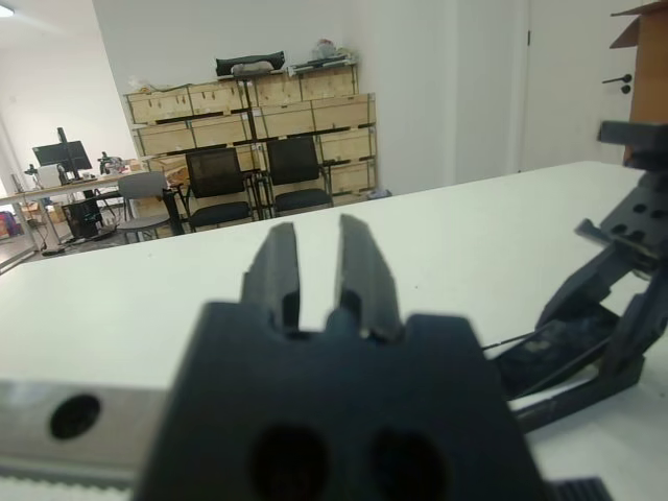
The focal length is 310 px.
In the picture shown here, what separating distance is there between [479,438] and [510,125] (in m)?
3.14

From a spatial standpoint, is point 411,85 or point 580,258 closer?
point 580,258

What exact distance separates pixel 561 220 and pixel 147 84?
317.8 centimetres

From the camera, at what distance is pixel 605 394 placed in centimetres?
18.5

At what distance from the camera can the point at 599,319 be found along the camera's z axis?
7.87 inches

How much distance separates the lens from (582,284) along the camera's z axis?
7.86 inches

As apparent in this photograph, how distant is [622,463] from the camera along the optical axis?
15.0 centimetres

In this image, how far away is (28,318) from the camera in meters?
0.40

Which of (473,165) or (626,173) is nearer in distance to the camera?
(626,173)

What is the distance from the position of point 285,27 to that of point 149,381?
3.15 m

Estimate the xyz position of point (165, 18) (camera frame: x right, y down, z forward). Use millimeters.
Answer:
(-1226, -1910, 2485)

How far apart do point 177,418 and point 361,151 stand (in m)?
3.02

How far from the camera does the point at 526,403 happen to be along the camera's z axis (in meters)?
0.18

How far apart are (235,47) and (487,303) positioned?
309.2 cm

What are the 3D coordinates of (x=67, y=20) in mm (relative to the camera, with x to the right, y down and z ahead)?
(-2866, -2677, 3427)

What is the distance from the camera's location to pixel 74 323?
0.37m

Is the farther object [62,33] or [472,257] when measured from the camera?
[62,33]

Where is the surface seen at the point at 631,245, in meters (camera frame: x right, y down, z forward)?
(0.184, -0.004, 0.175)

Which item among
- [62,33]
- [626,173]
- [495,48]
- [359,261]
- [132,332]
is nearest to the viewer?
[359,261]

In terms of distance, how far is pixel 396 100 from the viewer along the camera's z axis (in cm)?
259.0

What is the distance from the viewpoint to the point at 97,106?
3.77 m

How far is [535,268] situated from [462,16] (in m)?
2.73

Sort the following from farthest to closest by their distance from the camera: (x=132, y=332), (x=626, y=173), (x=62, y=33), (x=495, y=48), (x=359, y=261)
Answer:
(x=62, y=33)
(x=495, y=48)
(x=626, y=173)
(x=132, y=332)
(x=359, y=261)
